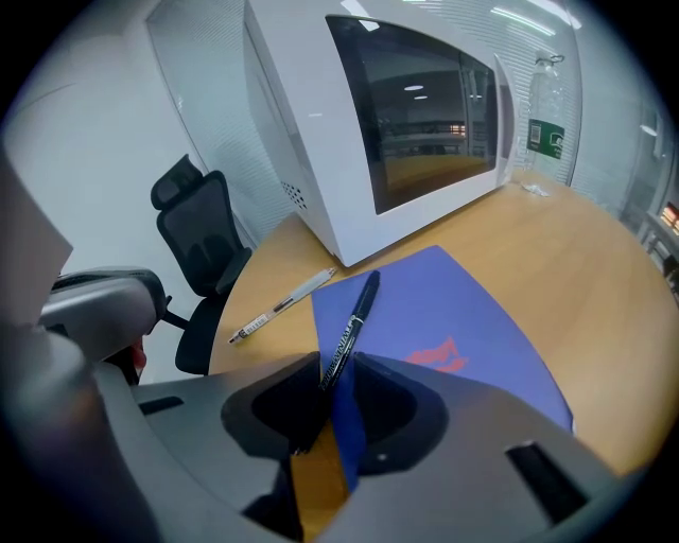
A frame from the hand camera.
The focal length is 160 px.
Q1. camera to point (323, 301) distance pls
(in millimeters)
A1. Depth: 154 millimeters.

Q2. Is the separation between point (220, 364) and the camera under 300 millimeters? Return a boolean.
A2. true

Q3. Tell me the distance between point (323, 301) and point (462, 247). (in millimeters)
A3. 163 millimeters or so.

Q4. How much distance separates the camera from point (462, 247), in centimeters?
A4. It's about 15.2 centimeters away.

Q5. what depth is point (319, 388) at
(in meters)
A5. It's roughly 0.105 meters from the lens.

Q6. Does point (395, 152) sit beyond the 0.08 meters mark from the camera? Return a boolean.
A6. true

